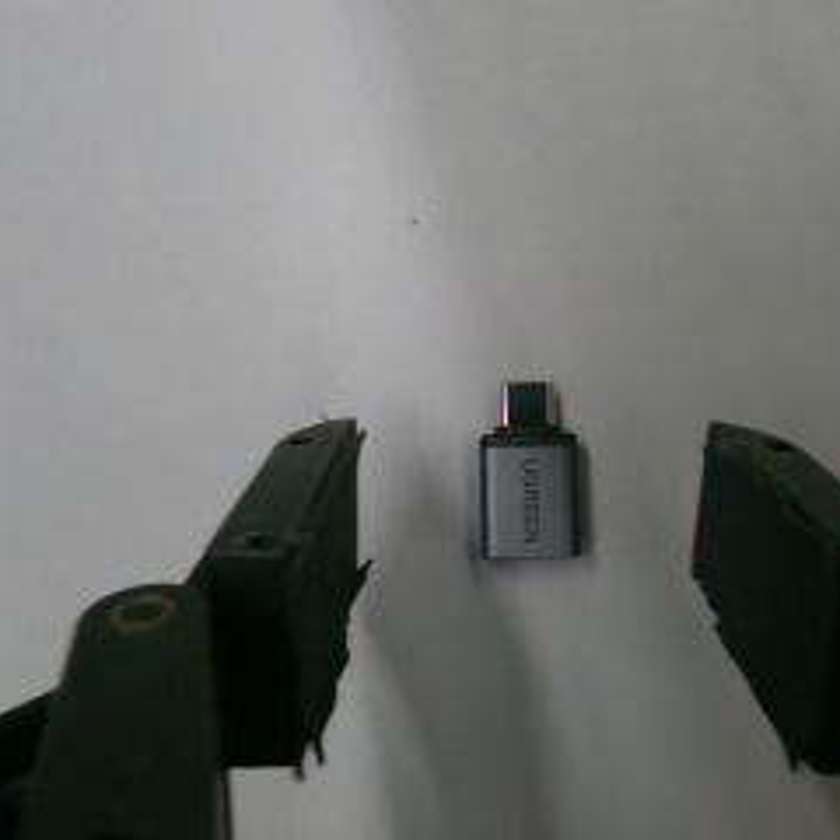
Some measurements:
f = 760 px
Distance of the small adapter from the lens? Approximately 4.4 inches
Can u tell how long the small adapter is Approximately 1.0 inches
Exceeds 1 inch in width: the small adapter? No
